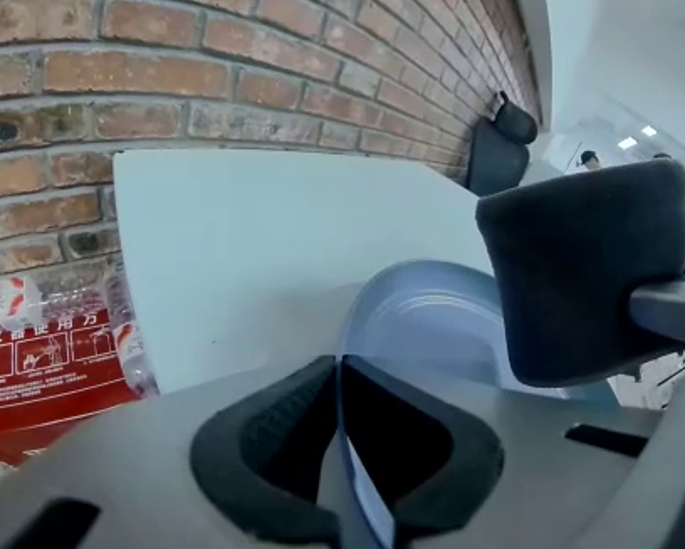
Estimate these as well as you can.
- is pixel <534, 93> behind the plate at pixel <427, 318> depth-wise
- yes
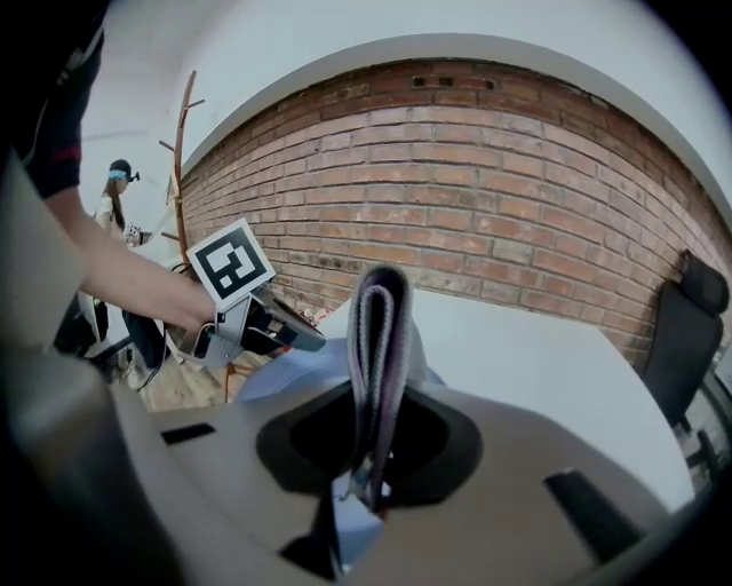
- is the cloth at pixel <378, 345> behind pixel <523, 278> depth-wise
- no
